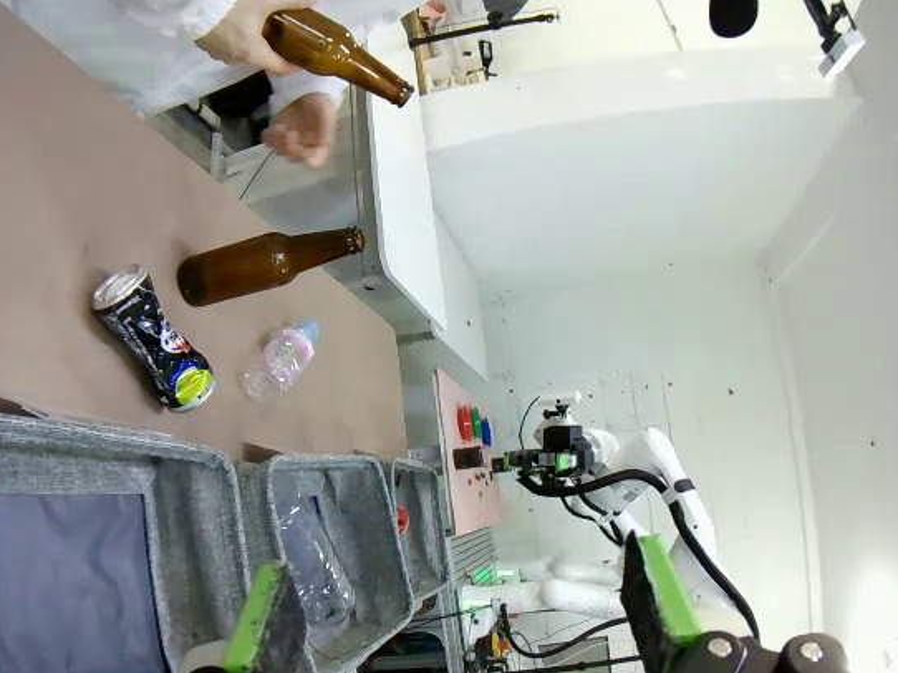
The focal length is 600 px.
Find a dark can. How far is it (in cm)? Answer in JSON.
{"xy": [179, 372], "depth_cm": 48.3}
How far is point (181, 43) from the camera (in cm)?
48.3
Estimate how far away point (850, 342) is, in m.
2.316
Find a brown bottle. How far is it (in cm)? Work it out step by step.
Pixel: (264, 262)
Edges: (264, 236), (277, 286)
Apparent size = sqrt((277 - 264)^2 + (286 - 236)^2) = 52 px
Real size: about 4.9 cm
Depth = focal length * real size / apparent size = 600 * 4.9 / 52 = 56.5 cm
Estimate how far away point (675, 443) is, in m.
3.399
